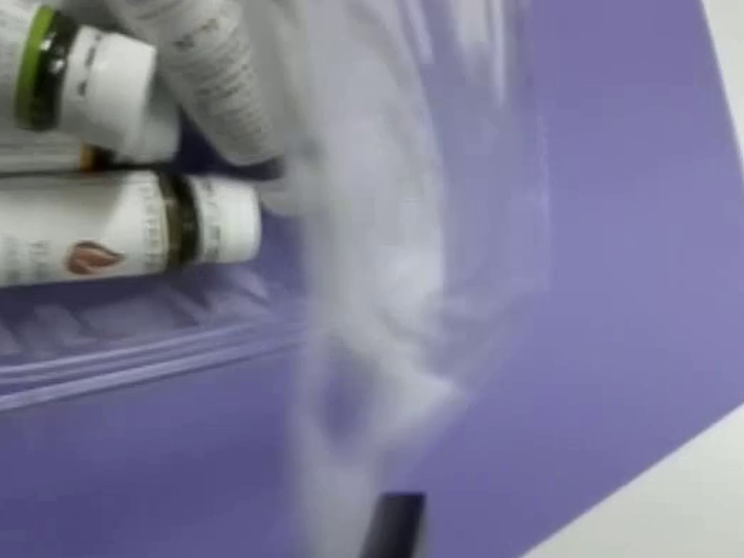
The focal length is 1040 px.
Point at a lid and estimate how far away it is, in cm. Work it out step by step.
Position in the image: (223, 198)
Edge pixels: (219, 177), (233, 263)
Apparent size = √((233 - 219)² + (263 - 177)²) = 87 px
Actual size ≈ 2.0 cm
Distance from the camera = focal length · actual size / apparent size = 1040 · 2.0 / 87 = 23.9 cm
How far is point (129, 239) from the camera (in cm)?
23.3
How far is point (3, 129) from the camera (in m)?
0.21
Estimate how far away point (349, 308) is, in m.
0.29
